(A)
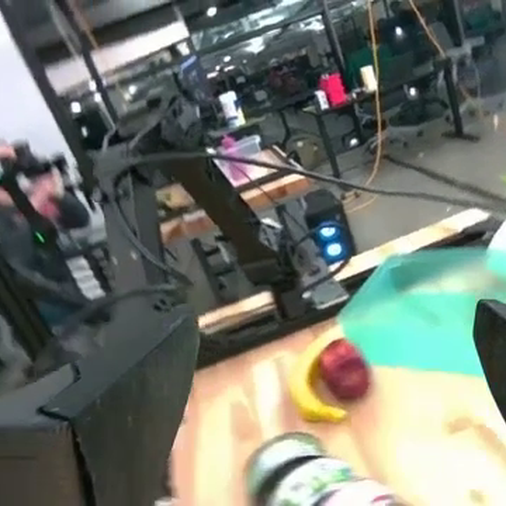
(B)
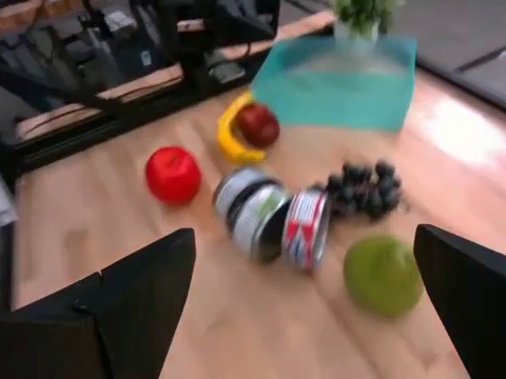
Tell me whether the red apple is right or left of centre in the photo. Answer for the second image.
left

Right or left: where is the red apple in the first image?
right

